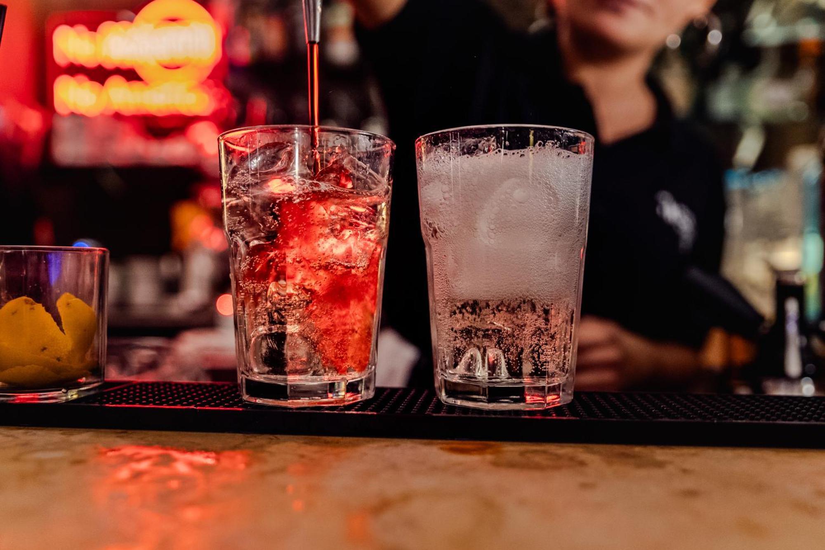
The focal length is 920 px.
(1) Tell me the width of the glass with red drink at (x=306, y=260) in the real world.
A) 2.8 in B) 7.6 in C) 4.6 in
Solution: A)
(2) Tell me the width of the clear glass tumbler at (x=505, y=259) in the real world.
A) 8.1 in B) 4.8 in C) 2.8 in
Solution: C)
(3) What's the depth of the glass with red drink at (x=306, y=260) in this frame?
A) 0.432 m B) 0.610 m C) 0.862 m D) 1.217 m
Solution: A)
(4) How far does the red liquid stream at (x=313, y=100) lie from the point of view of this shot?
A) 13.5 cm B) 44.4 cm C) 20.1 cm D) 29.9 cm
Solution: B)
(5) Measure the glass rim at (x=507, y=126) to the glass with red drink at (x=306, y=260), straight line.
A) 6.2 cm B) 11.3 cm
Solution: B)
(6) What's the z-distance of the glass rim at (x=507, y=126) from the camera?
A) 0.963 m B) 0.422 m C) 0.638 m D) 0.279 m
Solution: B)
